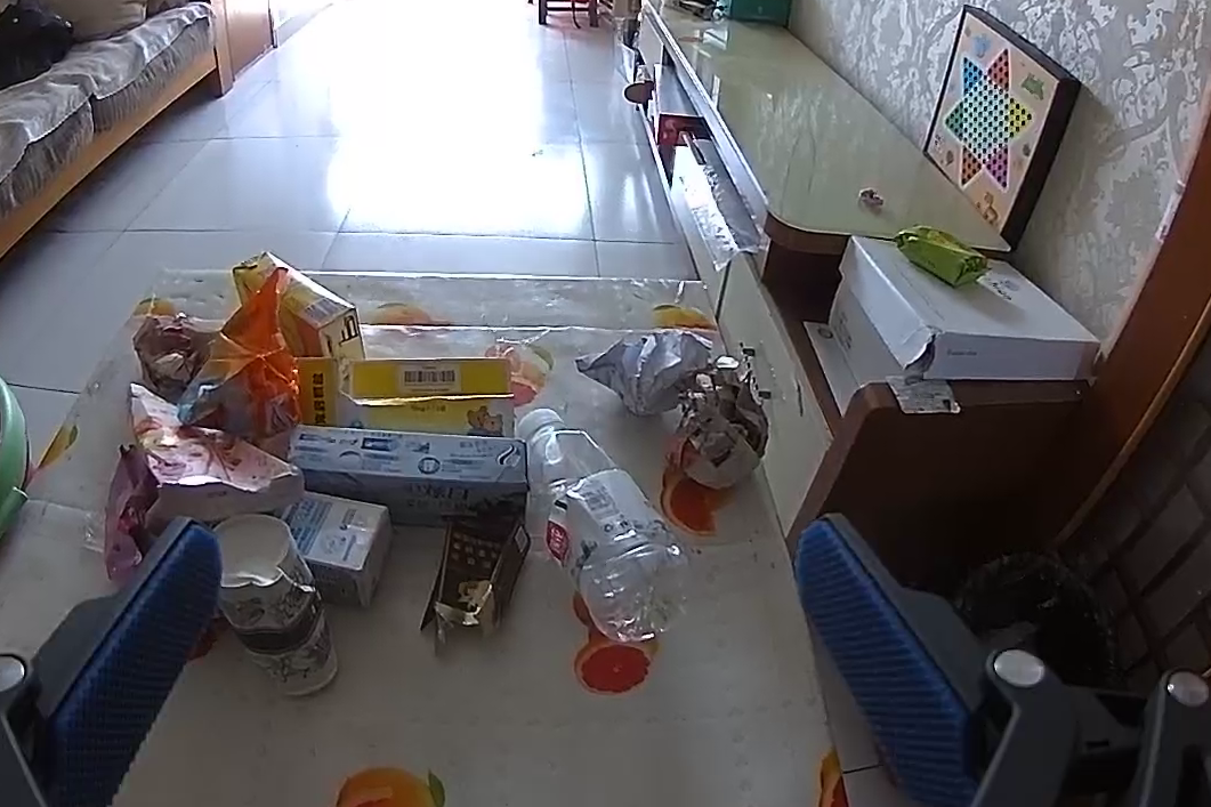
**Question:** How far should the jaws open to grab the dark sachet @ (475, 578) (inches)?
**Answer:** 1.8 inches

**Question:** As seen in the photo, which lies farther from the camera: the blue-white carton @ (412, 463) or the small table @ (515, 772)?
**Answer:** the blue-white carton

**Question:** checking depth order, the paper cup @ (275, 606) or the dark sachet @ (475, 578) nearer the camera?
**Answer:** the paper cup

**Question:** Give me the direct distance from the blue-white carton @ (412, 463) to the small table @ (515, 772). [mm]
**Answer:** 189 millimetres

